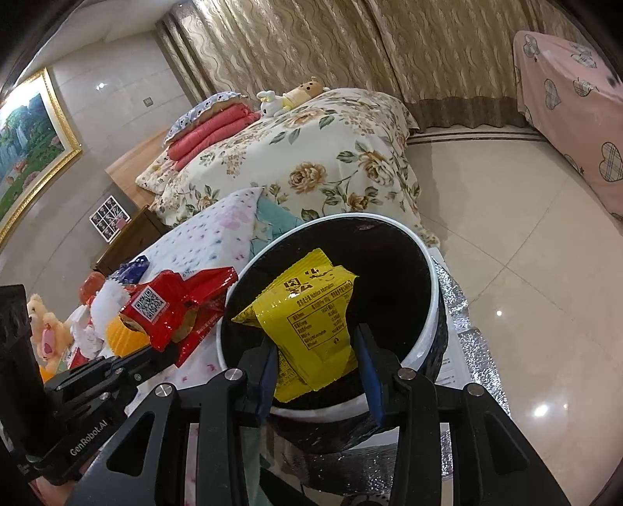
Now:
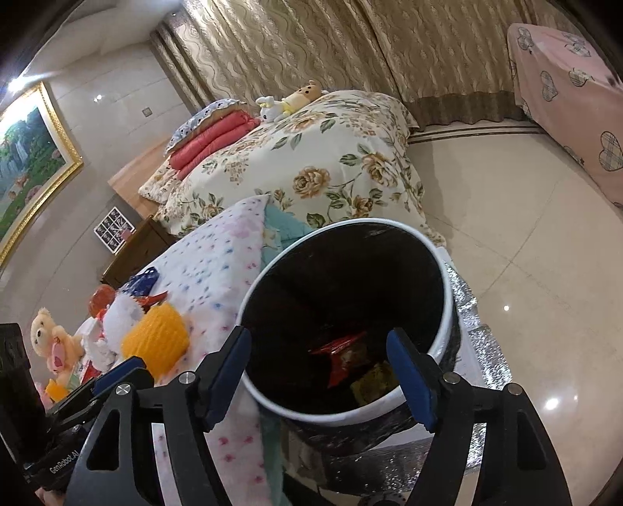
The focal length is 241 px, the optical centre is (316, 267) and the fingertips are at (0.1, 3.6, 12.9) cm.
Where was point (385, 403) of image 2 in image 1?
[361, 401]
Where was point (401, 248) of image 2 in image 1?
[390, 245]
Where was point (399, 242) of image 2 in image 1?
[389, 239]
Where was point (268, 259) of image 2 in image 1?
[257, 250]
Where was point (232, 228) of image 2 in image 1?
[222, 218]
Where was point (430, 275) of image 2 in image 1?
[418, 272]
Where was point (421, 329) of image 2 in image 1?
[407, 328]
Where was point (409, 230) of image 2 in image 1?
[399, 226]
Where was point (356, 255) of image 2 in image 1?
[344, 250]
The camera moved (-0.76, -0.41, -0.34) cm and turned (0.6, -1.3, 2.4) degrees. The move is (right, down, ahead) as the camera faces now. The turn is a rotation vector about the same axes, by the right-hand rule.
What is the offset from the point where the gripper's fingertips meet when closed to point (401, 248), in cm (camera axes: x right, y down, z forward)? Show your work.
Match in image 1: (390, 245)
Lens distortion: small
Corrected for the turn = (390, 245) rotated by (-0.6, 1.3, -2.4) degrees = (395, 244)
Disparity in x = 395 - 401 = -6 px, too small to triangulate
Depth by eye ≈ 23.0 cm
Right of the camera ≈ 8.4 cm
Down from the camera ≈ -1.8 cm
From the fingertips = (right, down, depth) - fingertips = (8.4, -1.8, 23.0) - (0.1, 3.6, 12.9) = (8.3, -5.4, 10.1) cm
If I closed now, would that point be between the fingertips? no
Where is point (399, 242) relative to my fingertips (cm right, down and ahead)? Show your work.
Match in image 1: (389, 239)
Lens distortion: small
Corrected for the turn = (389, 239) rotated by (-0.6, 1.3, -2.4) degrees = (394, 238)
Disparity in x = 394 - 399 = -5 px, too small to triangulate
Depth by eye ≈ 22.6 cm
Right of the camera ≈ 8.1 cm
Down from the camera ≈ -2.4 cm
From the fingertips = (right, down, depth) - fingertips = (8.1, -2.4, 22.6) - (0.1, 3.6, 12.9) = (8.0, -6.0, 9.7) cm
If I closed now, would that point be between the fingertips? no
